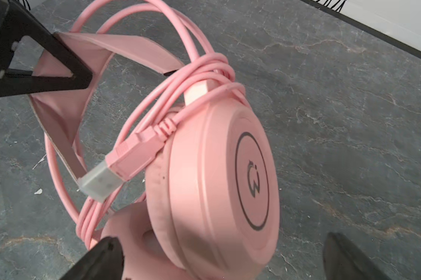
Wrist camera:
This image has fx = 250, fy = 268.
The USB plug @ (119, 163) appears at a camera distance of 5 inches.
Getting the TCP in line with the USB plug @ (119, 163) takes 2 inches to the left and 0 inches up.
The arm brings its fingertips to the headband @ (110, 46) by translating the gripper 3 inches to the left, 2 inches up and 5 inches forward.
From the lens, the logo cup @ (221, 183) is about 5 inches away.
